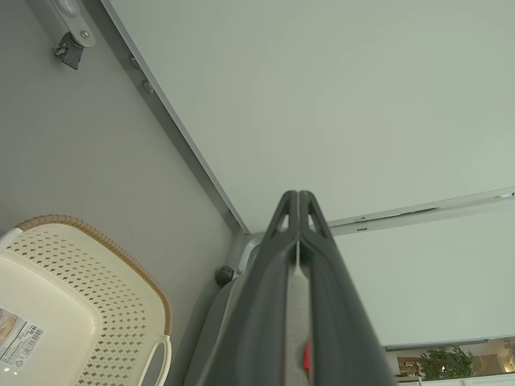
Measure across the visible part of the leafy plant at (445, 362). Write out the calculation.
Actual span ≈ 84.2 cm
Endpoints: (420, 365), (474, 360)
Span in pixels = √((474 - 420)² + (365 - 360)²) = 54 px
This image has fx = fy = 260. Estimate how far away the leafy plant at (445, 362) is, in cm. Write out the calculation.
Distance from the camera = focal length × actual span / span in pixels = 260 × 84.2 / 54 = 405.4 cm
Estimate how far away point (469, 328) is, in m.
1.276
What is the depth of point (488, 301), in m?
1.122
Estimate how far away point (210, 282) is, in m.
0.822
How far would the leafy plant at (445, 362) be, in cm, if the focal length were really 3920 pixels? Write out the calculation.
Distance from the camera = focal length × actual span / span in pixels = 3920 × 84.2 / 54 = 6112.3 cm
